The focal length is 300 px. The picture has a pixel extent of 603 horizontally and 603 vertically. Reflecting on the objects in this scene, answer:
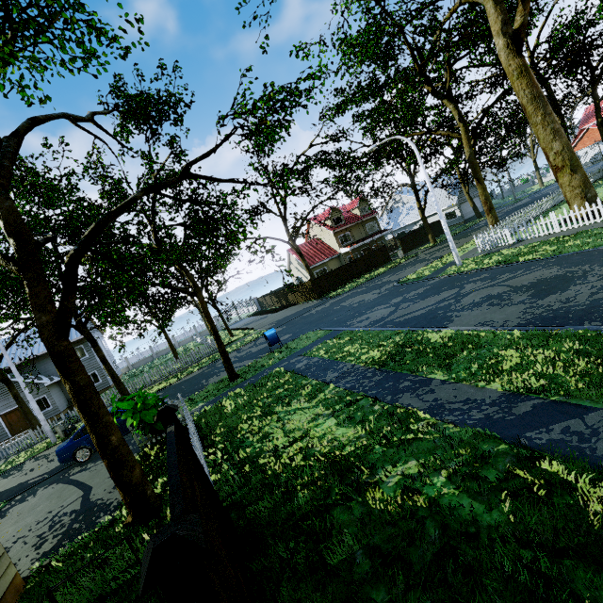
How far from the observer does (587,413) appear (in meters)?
4.51

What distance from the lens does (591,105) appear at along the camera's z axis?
2251 inches

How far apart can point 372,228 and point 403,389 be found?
126 feet

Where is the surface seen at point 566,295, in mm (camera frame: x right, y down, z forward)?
(7677, -177, 8727)

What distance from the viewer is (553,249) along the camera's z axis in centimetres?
1338

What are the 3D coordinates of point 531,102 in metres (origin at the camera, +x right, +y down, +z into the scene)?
(11.65, -10.08, 15.25)

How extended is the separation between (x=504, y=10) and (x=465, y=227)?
25603 mm

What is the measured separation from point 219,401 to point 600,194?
25.9 metres

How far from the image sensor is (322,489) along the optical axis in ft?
17.0

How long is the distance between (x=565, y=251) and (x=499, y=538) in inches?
533

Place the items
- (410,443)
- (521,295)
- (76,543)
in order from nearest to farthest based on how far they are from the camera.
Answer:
(410,443), (76,543), (521,295)

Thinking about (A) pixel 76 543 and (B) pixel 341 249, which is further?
(B) pixel 341 249

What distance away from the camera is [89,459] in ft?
42.3

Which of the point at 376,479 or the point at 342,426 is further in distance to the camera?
the point at 342,426

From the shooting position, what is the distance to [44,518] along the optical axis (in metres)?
8.84

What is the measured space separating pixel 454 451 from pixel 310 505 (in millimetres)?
2475

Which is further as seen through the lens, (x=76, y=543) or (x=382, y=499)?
(x=76, y=543)

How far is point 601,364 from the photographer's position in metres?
5.33

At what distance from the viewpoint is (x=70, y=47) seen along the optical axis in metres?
5.88

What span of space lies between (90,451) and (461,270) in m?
20.2

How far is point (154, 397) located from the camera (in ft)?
31.6

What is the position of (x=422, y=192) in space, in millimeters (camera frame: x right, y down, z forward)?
(21095, -18960, 52531)

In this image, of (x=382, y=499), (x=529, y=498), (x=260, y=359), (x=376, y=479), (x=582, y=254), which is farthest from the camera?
(x=260, y=359)
